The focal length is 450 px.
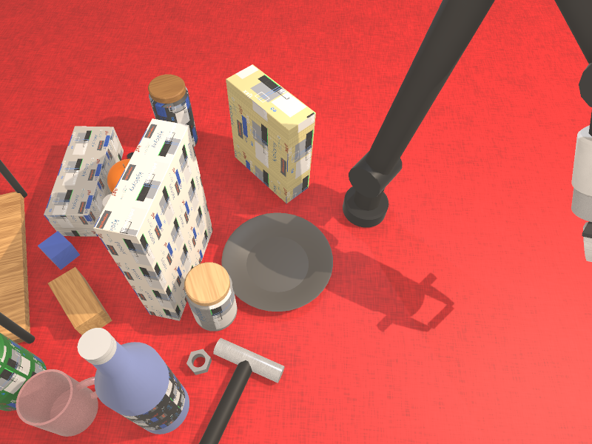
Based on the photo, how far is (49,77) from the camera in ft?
3.427

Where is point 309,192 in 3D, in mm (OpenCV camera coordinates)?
(27, -60, 891)

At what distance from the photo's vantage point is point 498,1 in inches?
50.66

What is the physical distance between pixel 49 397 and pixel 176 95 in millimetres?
531

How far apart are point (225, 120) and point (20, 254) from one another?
47.7cm

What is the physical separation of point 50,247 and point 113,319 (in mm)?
167

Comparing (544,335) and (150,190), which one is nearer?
(150,190)

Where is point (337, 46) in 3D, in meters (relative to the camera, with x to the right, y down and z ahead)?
(0.105, -0.449, 1.145)

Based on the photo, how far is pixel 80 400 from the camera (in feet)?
1.973

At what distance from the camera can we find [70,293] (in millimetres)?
706

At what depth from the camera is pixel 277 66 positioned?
1094 millimetres

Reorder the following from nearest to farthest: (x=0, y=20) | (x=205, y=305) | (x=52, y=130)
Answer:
(x=205, y=305) < (x=52, y=130) < (x=0, y=20)

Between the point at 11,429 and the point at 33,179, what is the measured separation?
0.466 m

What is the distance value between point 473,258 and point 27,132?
37.19 inches

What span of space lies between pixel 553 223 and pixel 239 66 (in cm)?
78.0

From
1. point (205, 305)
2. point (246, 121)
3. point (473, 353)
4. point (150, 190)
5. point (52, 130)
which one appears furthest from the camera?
point (52, 130)

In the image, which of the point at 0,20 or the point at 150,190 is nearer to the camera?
the point at 150,190

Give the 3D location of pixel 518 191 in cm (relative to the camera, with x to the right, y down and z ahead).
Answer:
(45.4, -6.3, 91.1)

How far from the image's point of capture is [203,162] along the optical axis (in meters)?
0.922

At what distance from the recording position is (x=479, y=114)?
3.378ft

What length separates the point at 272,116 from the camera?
0.718 metres

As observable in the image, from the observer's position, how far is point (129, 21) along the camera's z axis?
1.172m
